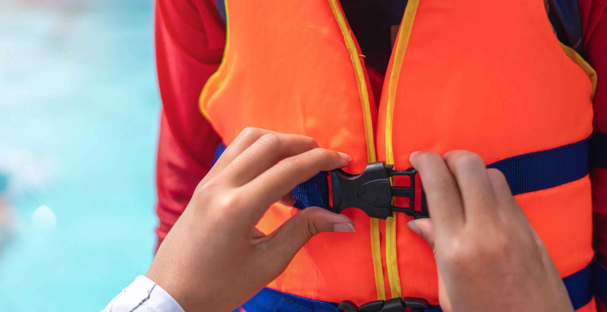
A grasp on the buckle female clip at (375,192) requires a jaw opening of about 42 mm.
